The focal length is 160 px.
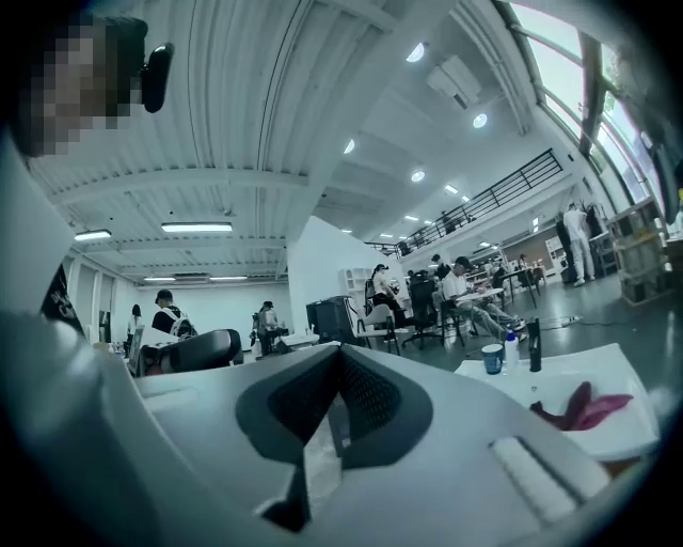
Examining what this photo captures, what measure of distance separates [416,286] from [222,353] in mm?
2540

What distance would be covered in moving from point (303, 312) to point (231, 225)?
195.8 cm

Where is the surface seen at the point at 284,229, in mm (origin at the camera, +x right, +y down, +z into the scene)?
(-1212, -809, 3293)

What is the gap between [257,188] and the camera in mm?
2071

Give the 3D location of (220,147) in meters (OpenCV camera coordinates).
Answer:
(-1.351, -1.332, 1.303)

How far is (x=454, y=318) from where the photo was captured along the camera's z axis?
1867 millimetres

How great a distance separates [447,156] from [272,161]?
6.649 metres

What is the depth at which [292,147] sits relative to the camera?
159.9 cm

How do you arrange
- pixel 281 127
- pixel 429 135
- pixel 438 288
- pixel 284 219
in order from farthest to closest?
1. pixel 429 135
2. pixel 284 219
3. pixel 438 288
4. pixel 281 127

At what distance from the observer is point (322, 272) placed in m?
4.192

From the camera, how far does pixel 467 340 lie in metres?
1.833

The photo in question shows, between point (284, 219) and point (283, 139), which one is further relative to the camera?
point (284, 219)

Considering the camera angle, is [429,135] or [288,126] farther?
[429,135]

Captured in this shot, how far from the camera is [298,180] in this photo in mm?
1985

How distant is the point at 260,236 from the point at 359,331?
9.296 ft

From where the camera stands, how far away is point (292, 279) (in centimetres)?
312.8

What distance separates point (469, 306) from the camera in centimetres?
170.8
